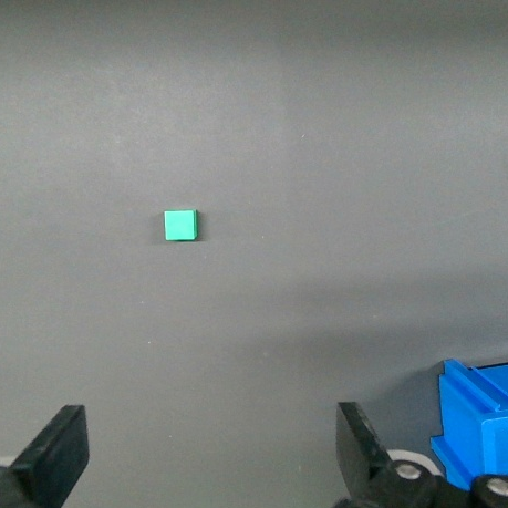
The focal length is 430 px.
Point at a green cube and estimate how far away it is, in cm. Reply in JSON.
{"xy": [182, 221], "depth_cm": 53.6}
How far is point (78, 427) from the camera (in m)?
0.14
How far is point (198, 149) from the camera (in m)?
0.54
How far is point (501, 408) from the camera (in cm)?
47.5
